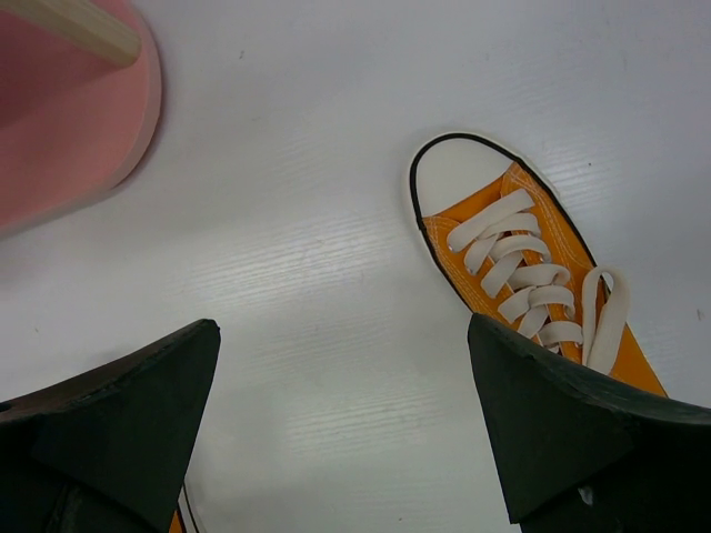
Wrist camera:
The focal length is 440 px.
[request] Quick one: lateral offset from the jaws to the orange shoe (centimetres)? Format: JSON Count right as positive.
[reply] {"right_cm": 8.7}
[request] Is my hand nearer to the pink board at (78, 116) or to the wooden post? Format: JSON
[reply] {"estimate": "wooden post"}
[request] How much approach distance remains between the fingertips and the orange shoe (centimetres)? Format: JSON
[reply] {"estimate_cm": 9.0}
